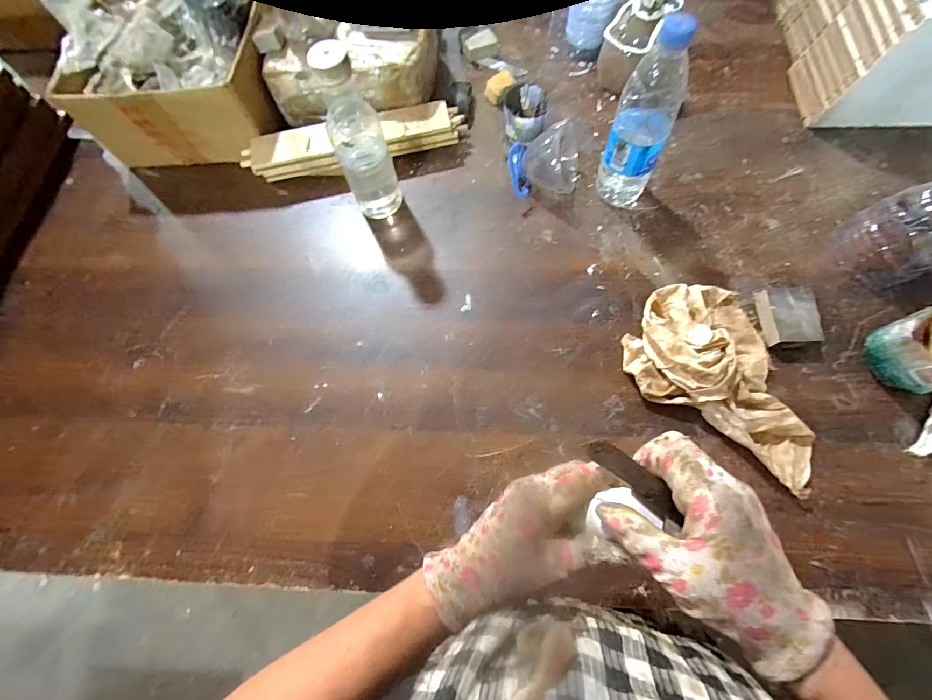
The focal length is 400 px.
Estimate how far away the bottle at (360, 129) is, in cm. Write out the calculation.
Edge pixels: (324, 39), (384, 219)
Physical span ≈ 22.8 cm
Span in the image = √((384 − 324)² + (219 − 39)²) = 190 px
Depth = focal length × physical span / span in the image = 400 × 22.8 / 190 = 48.0 cm
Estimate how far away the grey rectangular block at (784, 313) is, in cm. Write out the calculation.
Edge pixels: (756, 316), (820, 316)
Physical span ≈ 7.8 cm
Span in the image = 820 − 756 = 64 px
Depth = focal length × physical span / span in the image = 400 × 7.8 / 64 = 48.8 cm
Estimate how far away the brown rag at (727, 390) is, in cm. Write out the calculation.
Edge pixels: (621, 338), (811, 462)
Physical span ≈ 25.9 cm
Span in the image = √((811 − 621)² + (462 − 338)²) = 227 px
Depth = focal length × physical span / span in the image = 400 × 25.9 / 227 = 45.6 cm
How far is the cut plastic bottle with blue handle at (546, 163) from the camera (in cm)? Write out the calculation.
Edge pixels: (563, 119), (563, 194)
Physical span ≈ 10.3 cm
Span in the image = 194 − 119 = 75 px
Depth = focal length × physical span / span in the image = 400 × 10.3 / 75 = 54.9 cm
